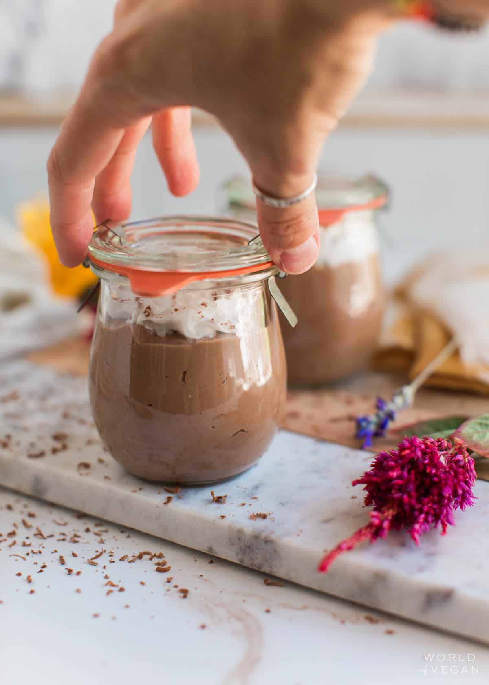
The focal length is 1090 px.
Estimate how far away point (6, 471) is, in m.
0.402
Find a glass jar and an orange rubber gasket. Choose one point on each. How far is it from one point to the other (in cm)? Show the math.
Glass jar: at (185, 348), depth ≈ 35.6 cm
Orange rubber gasket: at (170, 277), depth ≈ 34.4 cm
Offset in the image plane ≈ 2.3 cm
Depth offset = 35.6 - 34.4 = 1.2 cm
Total distance = sqrt(offset in the image plane^2 + depth offset^2) = sqrt(2.3^2 + 1.2^2) = 2.6 cm
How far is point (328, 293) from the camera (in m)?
0.449
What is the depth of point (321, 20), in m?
0.295
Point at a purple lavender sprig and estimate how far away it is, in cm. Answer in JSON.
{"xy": [398, 401], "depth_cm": 43.1}
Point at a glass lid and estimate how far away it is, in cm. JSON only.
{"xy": [180, 244], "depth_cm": 39.8}
